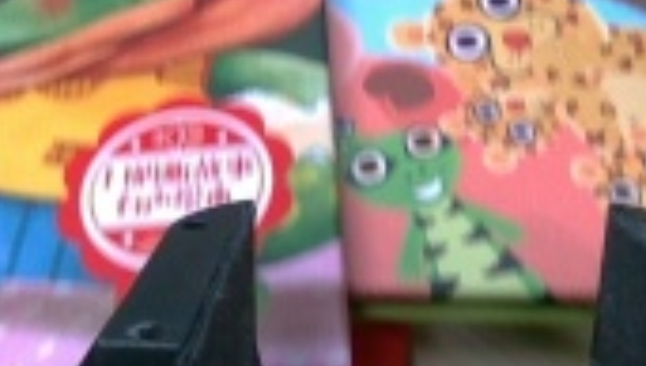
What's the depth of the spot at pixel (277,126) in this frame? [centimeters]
14.2 centimeters
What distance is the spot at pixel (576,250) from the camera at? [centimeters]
12.8 centimeters
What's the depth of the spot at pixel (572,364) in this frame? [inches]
6.0 inches
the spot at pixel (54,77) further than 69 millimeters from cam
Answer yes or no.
Yes
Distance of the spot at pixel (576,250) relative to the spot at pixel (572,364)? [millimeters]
34 millimeters
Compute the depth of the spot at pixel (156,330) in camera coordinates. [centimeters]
6.9 centimeters
